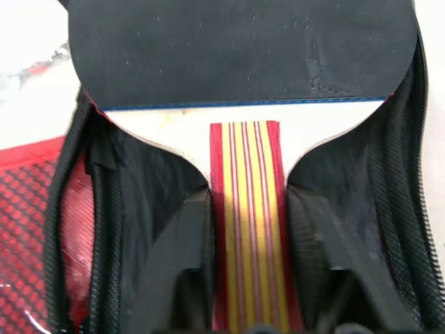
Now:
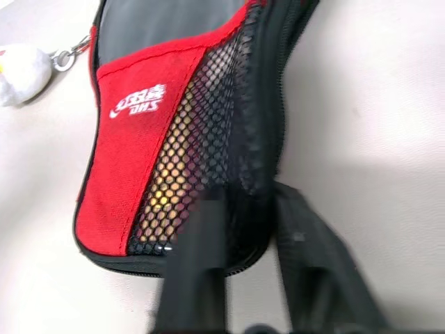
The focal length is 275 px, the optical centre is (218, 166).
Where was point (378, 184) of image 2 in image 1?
out of view
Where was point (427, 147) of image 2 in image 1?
out of view
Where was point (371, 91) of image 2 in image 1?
out of view
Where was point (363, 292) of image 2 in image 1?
on the gripper
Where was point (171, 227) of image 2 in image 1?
out of view
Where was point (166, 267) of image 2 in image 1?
on the gripper
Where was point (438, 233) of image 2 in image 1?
out of view
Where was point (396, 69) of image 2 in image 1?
out of view
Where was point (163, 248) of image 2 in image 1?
out of view
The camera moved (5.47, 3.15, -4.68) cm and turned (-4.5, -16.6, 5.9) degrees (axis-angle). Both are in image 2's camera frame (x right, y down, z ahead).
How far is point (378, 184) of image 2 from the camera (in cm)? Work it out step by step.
In image 1: out of view, so can't triangulate
Depth ≈ 11.3 cm
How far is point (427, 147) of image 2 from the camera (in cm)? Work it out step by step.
In image 1: out of view, so can't triangulate
Depth ≈ 11.0 cm
